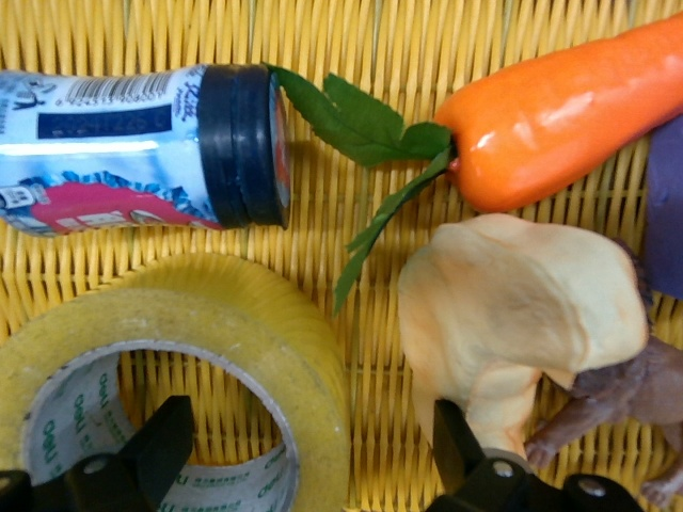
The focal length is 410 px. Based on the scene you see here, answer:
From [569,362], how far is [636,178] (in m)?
0.110

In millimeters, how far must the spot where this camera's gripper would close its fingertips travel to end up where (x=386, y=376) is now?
32

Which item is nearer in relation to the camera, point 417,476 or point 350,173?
point 350,173

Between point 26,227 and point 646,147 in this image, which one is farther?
point 646,147

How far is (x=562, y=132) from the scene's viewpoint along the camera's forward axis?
4.63 inches

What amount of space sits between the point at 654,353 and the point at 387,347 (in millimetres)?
92

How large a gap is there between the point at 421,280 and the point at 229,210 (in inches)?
2.34

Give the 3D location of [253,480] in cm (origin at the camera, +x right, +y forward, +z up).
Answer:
(-3.6, 16.4, -8.9)

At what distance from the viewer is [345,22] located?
14.3 centimetres

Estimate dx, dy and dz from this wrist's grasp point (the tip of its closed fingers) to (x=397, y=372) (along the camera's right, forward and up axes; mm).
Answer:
(33, 6, 12)

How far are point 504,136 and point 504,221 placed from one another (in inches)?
1.27

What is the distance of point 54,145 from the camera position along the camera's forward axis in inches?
4.13

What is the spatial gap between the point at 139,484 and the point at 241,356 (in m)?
0.045

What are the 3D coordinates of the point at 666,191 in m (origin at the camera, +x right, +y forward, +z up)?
(0.112, 0.142, 0.023)

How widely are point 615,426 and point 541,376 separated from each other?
0.045m

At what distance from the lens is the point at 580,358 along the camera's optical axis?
7.5 centimetres

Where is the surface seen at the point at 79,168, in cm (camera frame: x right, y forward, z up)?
(-6.9, 10.7, 2.3)

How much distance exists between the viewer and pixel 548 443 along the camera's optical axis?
0.142m

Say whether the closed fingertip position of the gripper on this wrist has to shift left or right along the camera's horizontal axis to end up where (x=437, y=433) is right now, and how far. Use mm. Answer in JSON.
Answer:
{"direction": "right", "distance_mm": 42}

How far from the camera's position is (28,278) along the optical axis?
0.529 feet

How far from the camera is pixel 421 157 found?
13.1cm

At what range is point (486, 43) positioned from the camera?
14.5 cm

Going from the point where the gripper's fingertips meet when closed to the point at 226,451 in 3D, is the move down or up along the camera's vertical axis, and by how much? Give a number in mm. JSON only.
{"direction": "down", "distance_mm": 26}

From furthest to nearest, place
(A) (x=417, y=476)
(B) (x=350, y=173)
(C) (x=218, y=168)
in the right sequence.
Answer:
(A) (x=417, y=476) → (B) (x=350, y=173) → (C) (x=218, y=168)

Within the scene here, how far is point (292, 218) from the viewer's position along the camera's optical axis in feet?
0.516

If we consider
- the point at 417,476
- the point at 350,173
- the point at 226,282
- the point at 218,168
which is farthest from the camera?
the point at 417,476

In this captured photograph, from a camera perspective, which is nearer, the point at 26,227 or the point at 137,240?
the point at 26,227
